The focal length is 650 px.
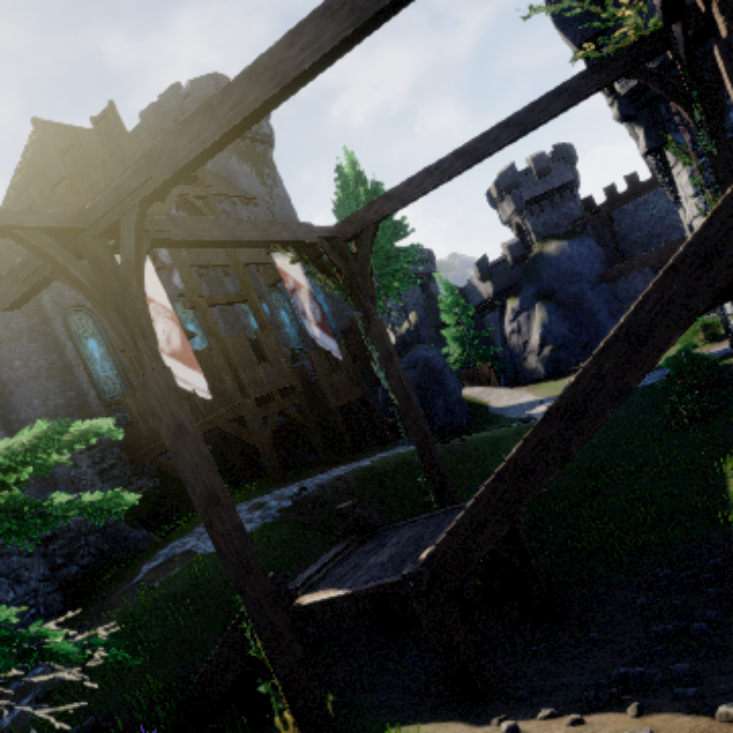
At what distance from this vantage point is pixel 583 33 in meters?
14.8

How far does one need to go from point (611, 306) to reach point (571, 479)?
37.9 metres

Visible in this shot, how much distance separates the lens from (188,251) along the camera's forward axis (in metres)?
34.1

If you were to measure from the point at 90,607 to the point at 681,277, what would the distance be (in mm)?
16676

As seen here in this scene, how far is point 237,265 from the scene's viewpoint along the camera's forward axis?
24422 millimetres

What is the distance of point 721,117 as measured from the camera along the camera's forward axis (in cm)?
969

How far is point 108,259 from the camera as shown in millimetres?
7424

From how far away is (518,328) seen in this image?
5650 centimetres

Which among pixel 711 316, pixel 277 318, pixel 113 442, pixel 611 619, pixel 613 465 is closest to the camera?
pixel 611 619

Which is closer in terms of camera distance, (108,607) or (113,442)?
(108,607)

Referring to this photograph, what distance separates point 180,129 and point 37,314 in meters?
21.1

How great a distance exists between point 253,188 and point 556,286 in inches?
1002

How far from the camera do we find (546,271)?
56.0 metres

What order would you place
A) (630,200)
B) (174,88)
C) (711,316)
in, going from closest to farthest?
(711,316) → (174,88) → (630,200)

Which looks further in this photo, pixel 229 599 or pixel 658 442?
pixel 658 442

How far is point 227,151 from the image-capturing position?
46.6 metres

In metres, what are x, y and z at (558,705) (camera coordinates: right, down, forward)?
(2.01, 3.55, 6.35)

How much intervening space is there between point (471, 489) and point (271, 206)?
34.5m

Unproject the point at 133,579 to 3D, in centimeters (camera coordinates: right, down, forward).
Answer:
(-624, 577, 1692)

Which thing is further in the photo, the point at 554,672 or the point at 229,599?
the point at 229,599

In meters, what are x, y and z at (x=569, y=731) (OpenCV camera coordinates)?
(1.76, 3.18, 5.25)

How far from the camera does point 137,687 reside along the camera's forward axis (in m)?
10.9

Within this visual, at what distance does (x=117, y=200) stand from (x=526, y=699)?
706 centimetres
